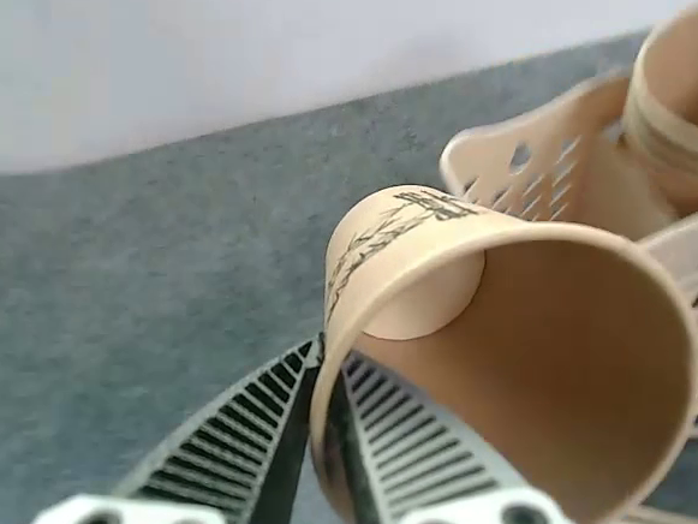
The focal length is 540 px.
Query: Is the basket at (556, 160) further back in the scene than the pale wall at (195, 53)? Format: JSON
Result: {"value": false}
Query: Is pixel (488, 65) further back in the scene than pixel (491, 462)? Format: JSON
Result: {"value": true}
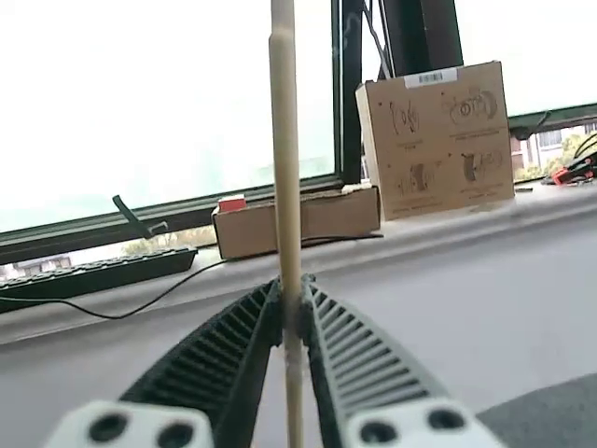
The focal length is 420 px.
Query: Is pixel (356, 224) further back in the scene than pixel (392, 412)? Format: JSON
Result: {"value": true}
Query: Is pixel (354, 211) further back in the scene than pixel (126, 189)? Format: JSON
Result: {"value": false}
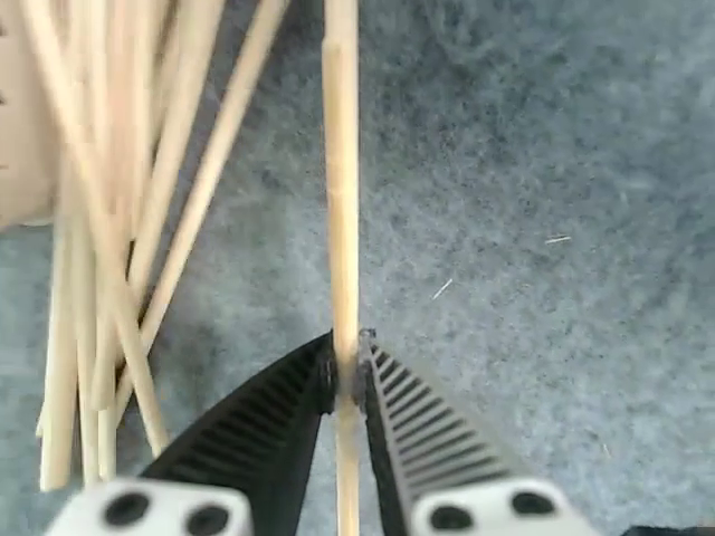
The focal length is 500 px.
Query: Is pixel (615, 450) further back in the scene than pixel (351, 411)? Format: JSON
Result: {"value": true}
Query: Is pixel (580, 275) further back in the scene than pixel (77, 393)? Format: JSON
Result: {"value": false}
